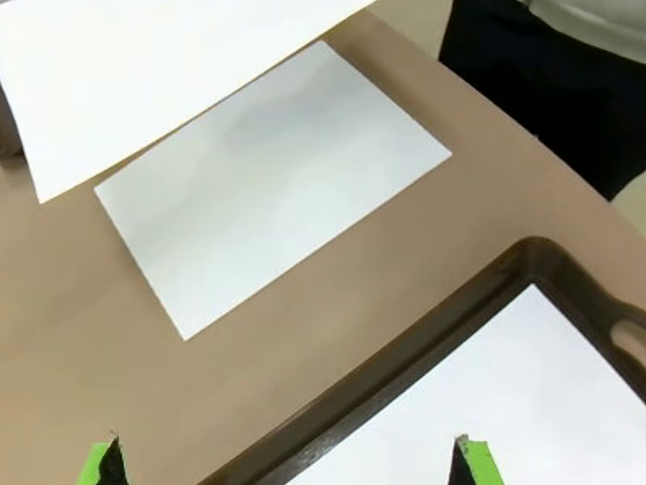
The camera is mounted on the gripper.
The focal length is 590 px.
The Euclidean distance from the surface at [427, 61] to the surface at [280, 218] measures 23.7 cm.
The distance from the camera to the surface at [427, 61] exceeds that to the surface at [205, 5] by 16.0 cm.
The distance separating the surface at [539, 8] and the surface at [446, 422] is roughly 45.0 cm.
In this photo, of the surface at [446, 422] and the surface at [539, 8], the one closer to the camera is the surface at [446, 422].
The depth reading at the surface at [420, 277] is 48.4 cm.
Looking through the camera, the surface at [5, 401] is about 47.9 cm away.
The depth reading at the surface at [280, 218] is 52.9 cm.
